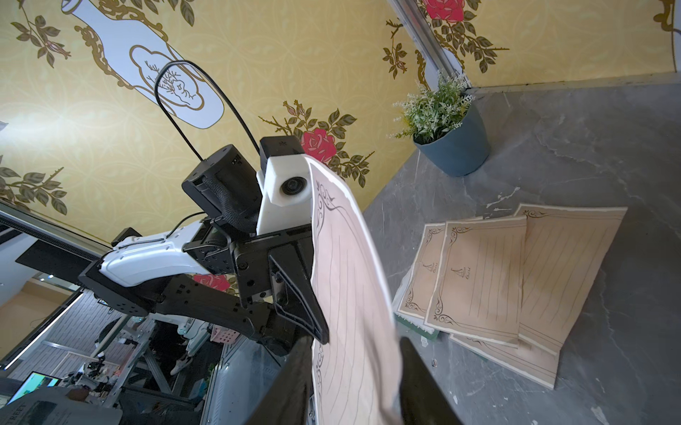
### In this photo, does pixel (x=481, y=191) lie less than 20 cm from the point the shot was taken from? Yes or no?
no

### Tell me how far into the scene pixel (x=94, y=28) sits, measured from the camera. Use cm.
approx. 47 cm

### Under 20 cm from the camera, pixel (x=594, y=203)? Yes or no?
no

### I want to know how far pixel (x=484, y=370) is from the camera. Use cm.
approx. 32 cm

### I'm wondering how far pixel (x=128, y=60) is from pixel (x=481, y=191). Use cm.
approx. 77 cm

